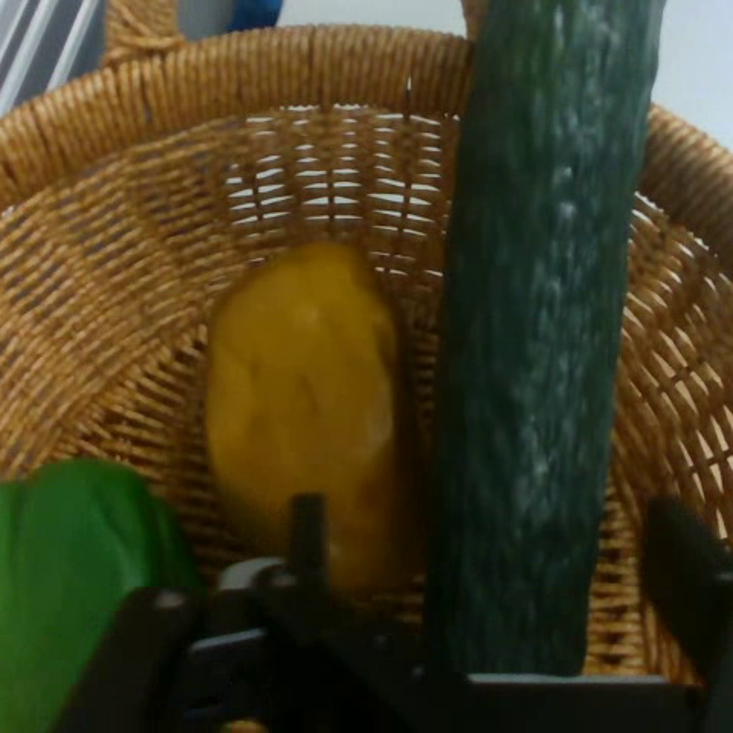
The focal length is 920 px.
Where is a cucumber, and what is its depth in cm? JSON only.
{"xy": [538, 350], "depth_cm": 17.9}
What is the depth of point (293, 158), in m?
0.259
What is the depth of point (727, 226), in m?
0.207
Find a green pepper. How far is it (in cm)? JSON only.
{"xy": [25, 596], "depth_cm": 19.6}
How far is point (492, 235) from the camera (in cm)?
18.4
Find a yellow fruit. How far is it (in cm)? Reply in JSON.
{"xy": [301, 403], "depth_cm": 21.9}
